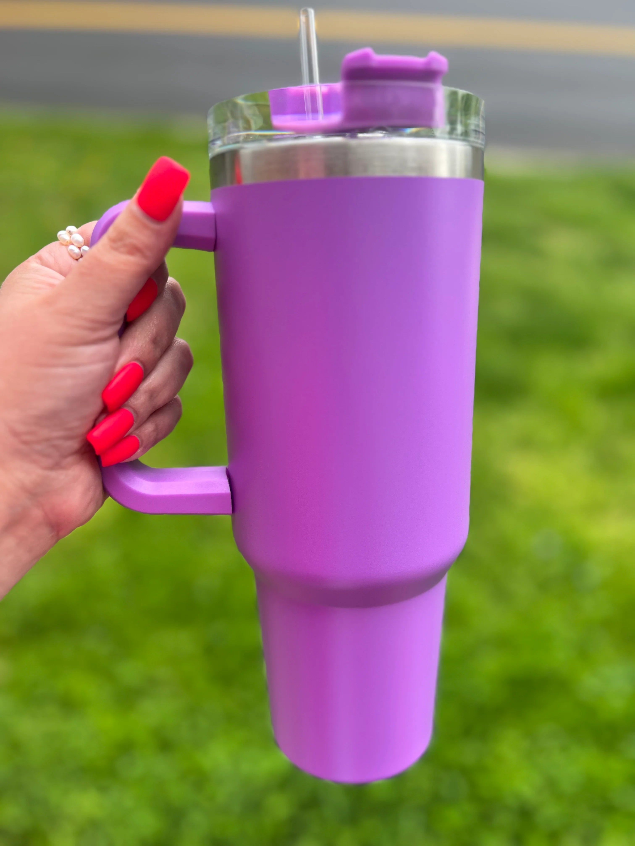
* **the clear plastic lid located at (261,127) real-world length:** 10.1 centimeters
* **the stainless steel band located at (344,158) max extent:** 9.5 centimeters
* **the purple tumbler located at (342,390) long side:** 26.7 centimeters
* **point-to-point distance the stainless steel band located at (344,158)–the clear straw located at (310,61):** 5.3 centimeters
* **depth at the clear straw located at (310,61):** 45.5 centimeters
